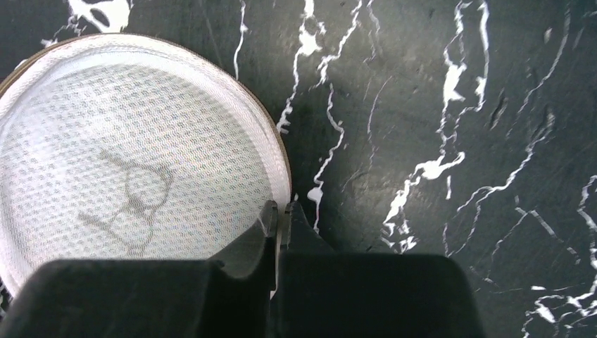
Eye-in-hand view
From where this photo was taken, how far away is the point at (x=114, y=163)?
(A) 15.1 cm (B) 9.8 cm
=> A
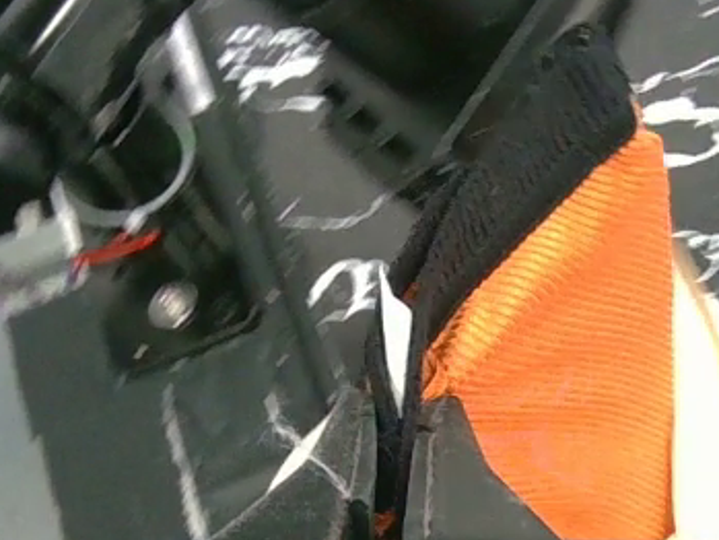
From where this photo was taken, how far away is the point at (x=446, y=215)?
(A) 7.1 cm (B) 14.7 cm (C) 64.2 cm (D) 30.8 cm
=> B
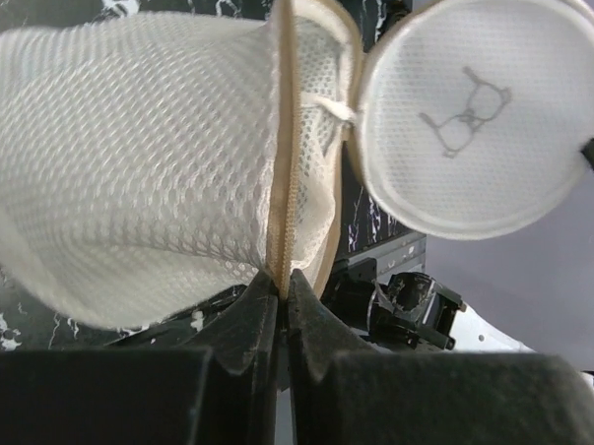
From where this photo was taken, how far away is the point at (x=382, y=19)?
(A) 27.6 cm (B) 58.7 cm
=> B
